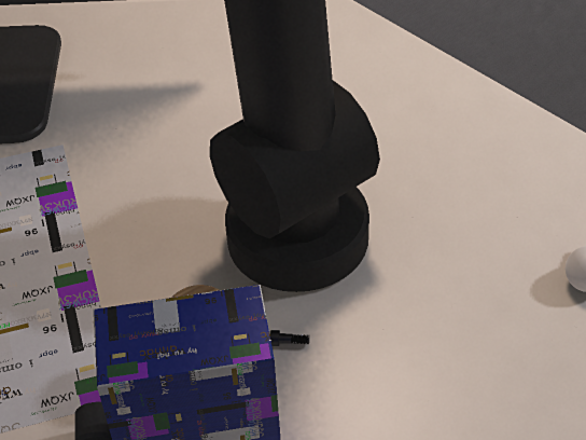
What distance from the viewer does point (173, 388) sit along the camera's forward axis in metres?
0.671

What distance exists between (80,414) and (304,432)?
0.530 ft

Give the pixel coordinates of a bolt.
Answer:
(287, 338)

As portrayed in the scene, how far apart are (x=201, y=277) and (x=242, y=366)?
0.260 meters

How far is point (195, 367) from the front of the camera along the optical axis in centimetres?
66.4

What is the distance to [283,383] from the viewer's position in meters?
0.844

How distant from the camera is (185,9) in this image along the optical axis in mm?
1174

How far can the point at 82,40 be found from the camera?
114.3 cm

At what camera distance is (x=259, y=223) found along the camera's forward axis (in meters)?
0.865

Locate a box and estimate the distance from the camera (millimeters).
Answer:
[191, 398], 681 millimeters

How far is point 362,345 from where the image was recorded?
0.865 meters

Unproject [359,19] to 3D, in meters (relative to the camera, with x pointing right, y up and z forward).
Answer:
(0.069, 0.206, 1.152)

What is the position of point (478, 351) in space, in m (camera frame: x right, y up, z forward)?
(0.144, -0.101, 0.858)

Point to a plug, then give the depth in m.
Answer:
(93, 436), 0.780 m

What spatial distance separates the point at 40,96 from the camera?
106.9cm
